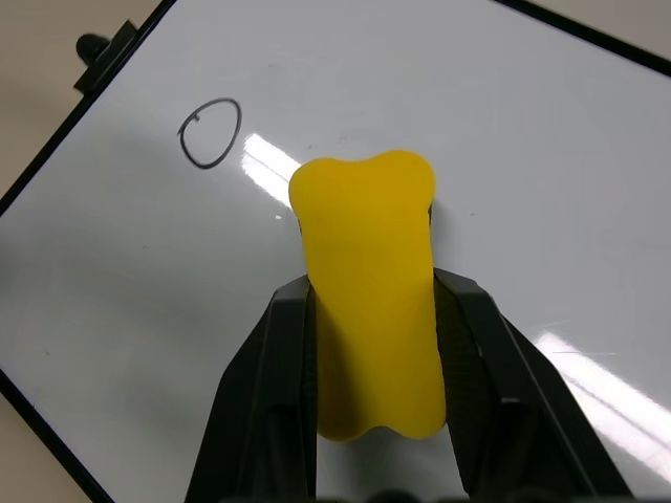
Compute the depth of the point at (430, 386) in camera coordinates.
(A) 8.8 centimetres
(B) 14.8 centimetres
(A)
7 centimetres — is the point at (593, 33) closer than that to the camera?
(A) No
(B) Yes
(A)
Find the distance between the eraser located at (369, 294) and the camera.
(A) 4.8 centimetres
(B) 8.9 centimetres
(B)
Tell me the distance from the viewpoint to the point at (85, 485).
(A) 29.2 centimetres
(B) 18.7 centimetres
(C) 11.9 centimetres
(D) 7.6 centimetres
(C)
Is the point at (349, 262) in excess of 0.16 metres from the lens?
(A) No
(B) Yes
(A)
